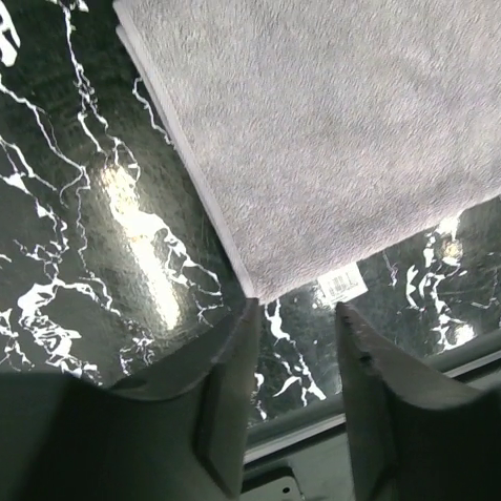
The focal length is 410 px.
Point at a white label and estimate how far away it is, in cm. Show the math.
Position in the image: (343, 284)
Edge pixels: (323, 293), (361, 277)
Size in the image = √((361 − 323)² + (293 − 277)²) = 41 px
Physical size ≈ 3.0 cm
Distance = focal length × physical size / size in the image = 410 × 3.0 / 41 = 30.0 cm
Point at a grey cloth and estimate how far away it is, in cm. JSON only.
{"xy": [336, 125], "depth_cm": 24.4}
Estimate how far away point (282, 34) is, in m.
0.228
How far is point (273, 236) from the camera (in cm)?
25.6
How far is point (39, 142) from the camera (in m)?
0.225
